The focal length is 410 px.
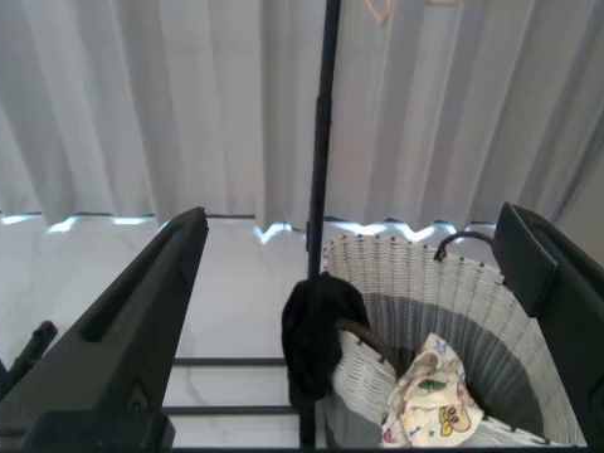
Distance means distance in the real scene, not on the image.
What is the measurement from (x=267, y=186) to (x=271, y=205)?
0.088 meters

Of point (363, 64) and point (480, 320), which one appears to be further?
point (363, 64)

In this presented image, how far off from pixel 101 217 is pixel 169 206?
254 mm

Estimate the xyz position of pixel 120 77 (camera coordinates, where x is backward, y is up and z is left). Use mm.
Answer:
(-1238, 448, 545)

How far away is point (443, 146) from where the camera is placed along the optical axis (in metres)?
1.376

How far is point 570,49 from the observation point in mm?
1131

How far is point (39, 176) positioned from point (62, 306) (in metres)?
0.470

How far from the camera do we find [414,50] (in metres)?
1.212

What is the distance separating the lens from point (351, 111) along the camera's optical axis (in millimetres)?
1336

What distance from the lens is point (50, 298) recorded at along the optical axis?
123.3cm

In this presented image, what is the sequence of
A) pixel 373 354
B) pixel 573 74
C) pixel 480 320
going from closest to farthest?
pixel 373 354 → pixel 480 320 → pixel 573 74

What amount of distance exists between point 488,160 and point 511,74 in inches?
11.87

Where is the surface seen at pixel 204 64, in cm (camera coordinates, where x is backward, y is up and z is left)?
(-125.0, 49.2, 29.7)

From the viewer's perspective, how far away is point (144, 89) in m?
1.251

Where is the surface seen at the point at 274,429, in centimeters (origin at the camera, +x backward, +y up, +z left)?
(-94.5, -47.1, 6.3)

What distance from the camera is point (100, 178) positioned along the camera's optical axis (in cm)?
147.3

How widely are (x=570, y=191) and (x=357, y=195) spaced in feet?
2.404

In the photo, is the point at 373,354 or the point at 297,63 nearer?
the point at 373,354

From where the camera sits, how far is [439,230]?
1.547m

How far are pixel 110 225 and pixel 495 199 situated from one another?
1.425m

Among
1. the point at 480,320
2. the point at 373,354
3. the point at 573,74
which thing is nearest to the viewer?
the point at 373,354

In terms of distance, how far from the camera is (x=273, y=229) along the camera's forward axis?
5.042ft

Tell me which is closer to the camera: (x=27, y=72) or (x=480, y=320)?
(x=480, y=320)
